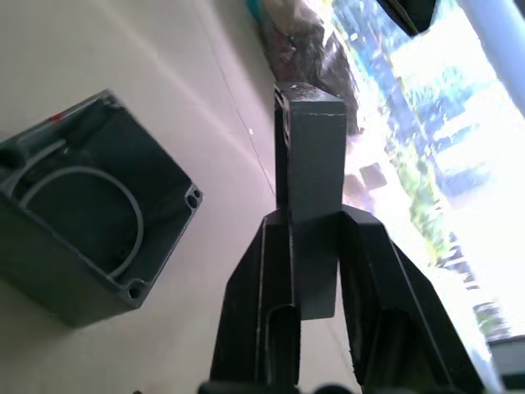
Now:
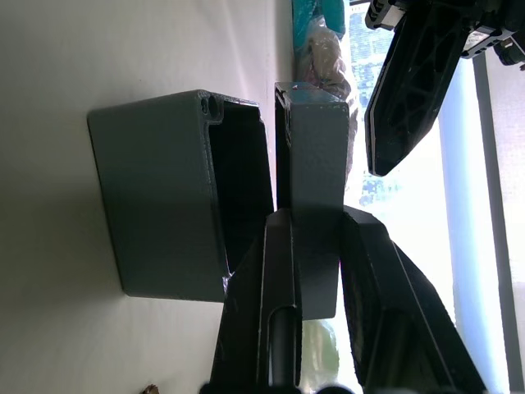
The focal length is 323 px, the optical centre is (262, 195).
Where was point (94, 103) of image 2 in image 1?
out of view
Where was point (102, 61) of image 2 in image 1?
out of view
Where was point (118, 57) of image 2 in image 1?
out of view
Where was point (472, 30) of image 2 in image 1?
out of view
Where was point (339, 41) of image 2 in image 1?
out of view
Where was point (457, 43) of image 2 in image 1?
out of view
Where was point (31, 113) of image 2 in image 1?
out of view
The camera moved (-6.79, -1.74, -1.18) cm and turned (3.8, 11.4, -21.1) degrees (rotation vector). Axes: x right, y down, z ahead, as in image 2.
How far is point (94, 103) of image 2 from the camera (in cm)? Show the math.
Same point in image 1: out of view, so can't triangulate
Depth by eye: about 10.6 cm
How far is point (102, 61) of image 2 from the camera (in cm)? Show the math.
Same point in image 1: out of view, so can't triangulate
Depth by eye: about 11.1 cm
